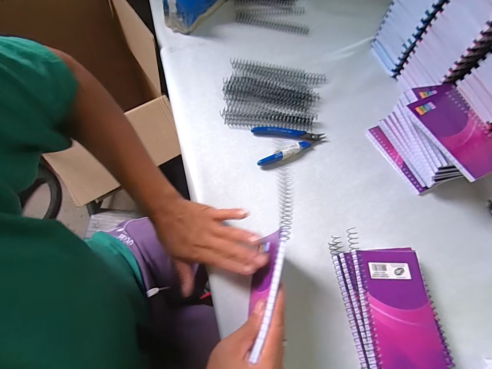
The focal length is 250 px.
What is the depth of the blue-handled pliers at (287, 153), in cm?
41.4
